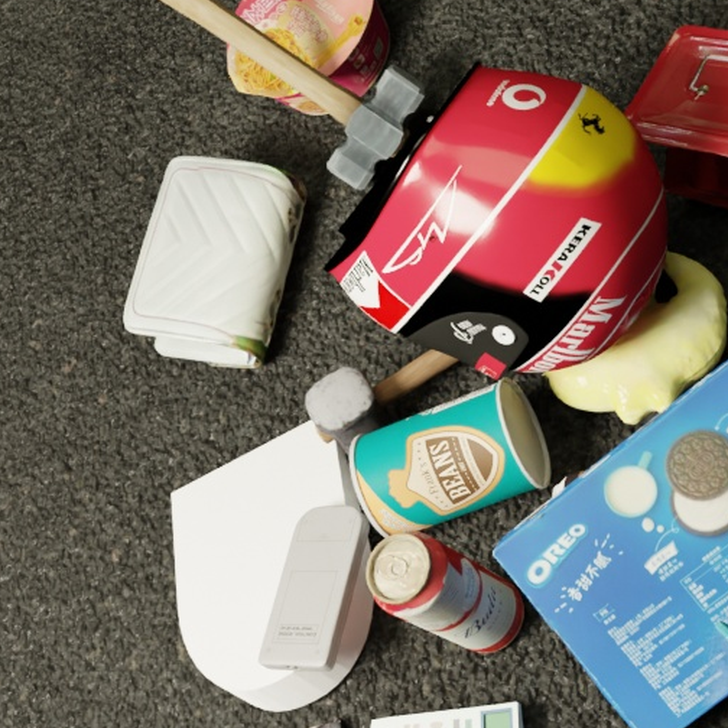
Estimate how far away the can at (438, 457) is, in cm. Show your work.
Edge pixels: (359, 498), (541, 427)
Real size parallel to the image plane ≈ 16.9 cm
Size in the image = √((541 − 359)² + (498 − 427)²) = 195 px
Focal length ≈ 1330 px
Depth = focal length × real size / size in the image = 1330 × 16.9 / 195 = 115.3 cm
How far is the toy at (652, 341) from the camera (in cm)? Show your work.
Edge pixels: (577, 410), (713, 274)
Real size parallel to the image plane ≈ 16.3 cm
Size in the image = √((713 − 577)² + (410 − 274)²) = 192 px
Depth = focal length × real size / size in the image = 1330 × 16.3 / 192 = 112.9 cm
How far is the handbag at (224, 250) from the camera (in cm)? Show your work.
Edge pixels: (245, 161), (190, 361)
Real size parallel to the image plane ≈ 21.1 cm
Size in the image = √((245 − 190)² + (361 − 161)²) = 207 px
Depth = focal length × real size / size in the image = 1330 × 21.1 / 207 = 135.6 cm
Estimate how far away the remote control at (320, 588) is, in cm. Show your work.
Edge pixels: (340, 505), (292, 669)
Real size parallel to the image plane ≈ 14.8 cm
Size in the image = √((340 − 292)² + (669 − 505)²) = 171 px
Depth = focal length × real size / size in the image = 1330 × 14.8 / 171 = 115.1 cm
